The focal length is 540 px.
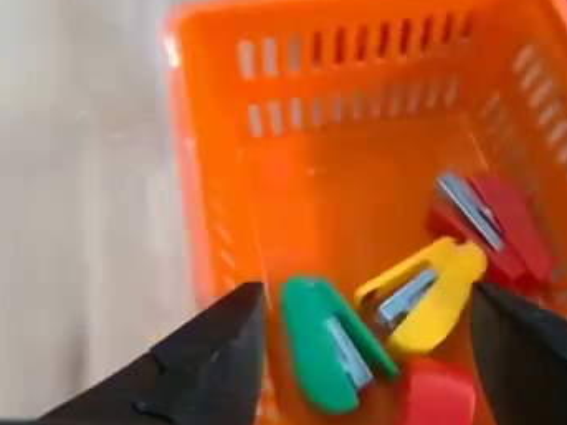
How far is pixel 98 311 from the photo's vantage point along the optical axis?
6.70 inches

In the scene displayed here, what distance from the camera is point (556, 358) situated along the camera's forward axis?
0.232 feet

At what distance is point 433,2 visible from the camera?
159mm

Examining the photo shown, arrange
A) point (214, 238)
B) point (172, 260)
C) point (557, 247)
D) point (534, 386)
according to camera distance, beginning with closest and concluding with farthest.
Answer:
point (534, 386)
point (214, 238)
point (557, 247)
point (172, 260)

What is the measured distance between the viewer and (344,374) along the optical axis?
0.466 ft

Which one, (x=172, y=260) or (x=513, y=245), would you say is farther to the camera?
(x=172, y=260)

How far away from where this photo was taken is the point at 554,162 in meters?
0.152

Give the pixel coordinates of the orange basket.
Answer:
(219, 194)

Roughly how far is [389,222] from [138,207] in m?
0.085

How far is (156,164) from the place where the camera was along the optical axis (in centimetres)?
19.4

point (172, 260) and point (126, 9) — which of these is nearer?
point (172, 260)

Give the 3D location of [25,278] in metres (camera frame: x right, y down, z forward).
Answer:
(-0.081, 0.021, 0.176)

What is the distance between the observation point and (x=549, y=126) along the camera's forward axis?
152 millimetres

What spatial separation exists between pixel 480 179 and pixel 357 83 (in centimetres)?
5.2

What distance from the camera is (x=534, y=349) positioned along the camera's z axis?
76mm

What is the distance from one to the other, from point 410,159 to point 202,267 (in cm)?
10.0

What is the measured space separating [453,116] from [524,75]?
0.038 meters

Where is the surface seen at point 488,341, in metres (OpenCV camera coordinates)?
(0.037, 0.023, 0.093)
